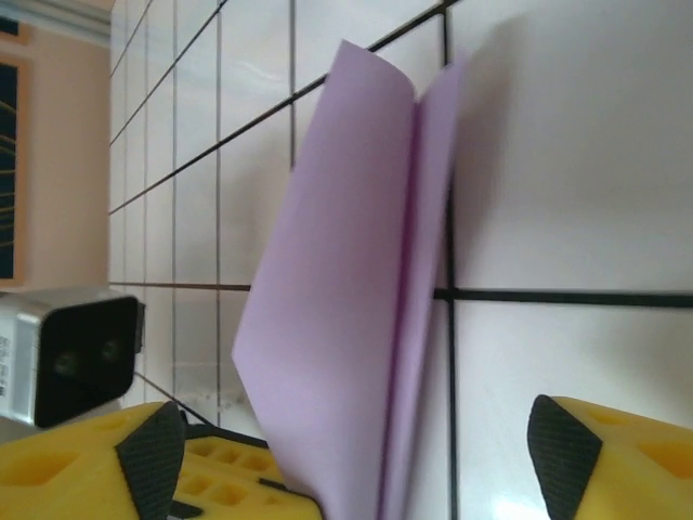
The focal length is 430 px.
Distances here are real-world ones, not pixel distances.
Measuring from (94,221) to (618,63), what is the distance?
71.5cm

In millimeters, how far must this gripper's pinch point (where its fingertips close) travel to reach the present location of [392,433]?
61

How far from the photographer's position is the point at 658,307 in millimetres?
98

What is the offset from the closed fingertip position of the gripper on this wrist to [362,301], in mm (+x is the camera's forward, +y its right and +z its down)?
(45, 3, -22)

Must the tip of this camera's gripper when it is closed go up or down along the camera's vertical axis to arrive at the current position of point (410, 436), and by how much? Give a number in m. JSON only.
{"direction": "down", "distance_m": 0.028}

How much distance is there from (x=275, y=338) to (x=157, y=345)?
12.95 inches

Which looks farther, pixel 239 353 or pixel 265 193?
pixel 265 193

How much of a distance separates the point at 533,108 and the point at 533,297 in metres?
0.054

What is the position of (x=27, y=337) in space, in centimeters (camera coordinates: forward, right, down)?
(13.7, -10.3, 2.4)

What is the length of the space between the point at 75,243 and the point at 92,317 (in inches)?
22.97

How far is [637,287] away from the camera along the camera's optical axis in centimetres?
10.1

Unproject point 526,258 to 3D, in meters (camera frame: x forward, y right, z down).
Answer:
(0.123, 0.052, -0.002)

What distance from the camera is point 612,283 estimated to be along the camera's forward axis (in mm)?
106

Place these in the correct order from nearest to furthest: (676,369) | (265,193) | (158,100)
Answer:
(676,369), (265,193), (158,100)

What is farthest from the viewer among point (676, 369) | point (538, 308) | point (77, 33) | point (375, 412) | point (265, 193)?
point (77, 33)

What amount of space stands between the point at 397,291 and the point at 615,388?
2.66 inches

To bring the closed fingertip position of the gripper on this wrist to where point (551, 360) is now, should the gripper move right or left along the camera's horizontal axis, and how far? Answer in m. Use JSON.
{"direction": "right", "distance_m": 0.055}

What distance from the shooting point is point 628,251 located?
10.3 cm

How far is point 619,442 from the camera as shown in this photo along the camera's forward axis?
0.225 feet

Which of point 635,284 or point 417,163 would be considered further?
point 417,163

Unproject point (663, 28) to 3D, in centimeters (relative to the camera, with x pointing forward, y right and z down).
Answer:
(9.8, 7.3, -5.4)

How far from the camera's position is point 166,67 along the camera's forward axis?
15.93 inches

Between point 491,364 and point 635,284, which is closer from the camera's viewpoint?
point 635,284

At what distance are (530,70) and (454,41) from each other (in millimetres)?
33

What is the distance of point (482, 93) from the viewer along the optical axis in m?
0.135

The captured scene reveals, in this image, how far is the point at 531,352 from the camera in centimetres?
12.2

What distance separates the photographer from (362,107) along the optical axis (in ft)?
0.437
